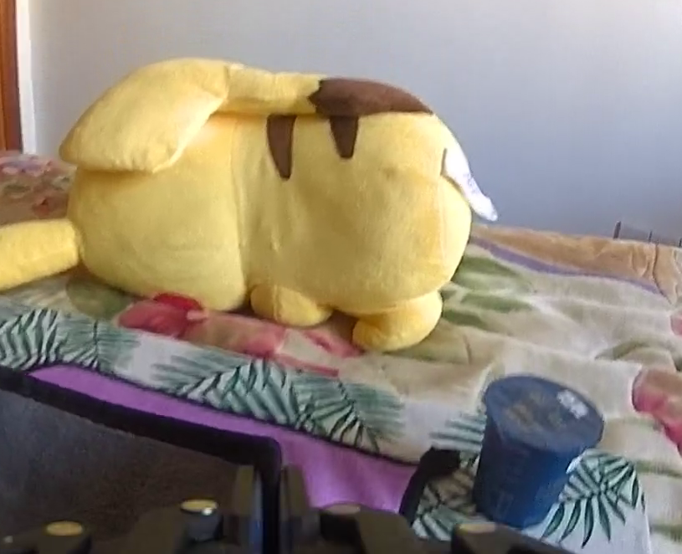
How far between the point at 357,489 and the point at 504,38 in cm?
125.0

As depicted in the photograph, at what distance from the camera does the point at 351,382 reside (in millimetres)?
452

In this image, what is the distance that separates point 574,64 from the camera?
4.231 feet

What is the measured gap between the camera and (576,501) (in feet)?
1.098

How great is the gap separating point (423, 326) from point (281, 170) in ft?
0.582

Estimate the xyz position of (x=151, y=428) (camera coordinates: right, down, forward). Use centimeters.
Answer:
(-4.7, 3.7, 14.5)

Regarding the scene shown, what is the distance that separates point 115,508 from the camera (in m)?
0.142

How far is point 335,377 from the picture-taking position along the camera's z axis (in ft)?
1.509

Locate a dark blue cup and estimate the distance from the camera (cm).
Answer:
[535, 456], 28.5 cm

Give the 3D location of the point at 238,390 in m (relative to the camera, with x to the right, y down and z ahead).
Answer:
(-0.067, 0.075, 0.403)

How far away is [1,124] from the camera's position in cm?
163.1

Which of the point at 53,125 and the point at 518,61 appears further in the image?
the point at 53,125

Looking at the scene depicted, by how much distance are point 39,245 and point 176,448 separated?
44.2 centimetres

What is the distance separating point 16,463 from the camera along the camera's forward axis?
5.89 inches

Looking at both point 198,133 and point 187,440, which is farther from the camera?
point 198,133

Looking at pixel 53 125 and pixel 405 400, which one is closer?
pixel 405 400

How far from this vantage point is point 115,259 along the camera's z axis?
519mm

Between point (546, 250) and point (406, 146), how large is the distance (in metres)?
0.295
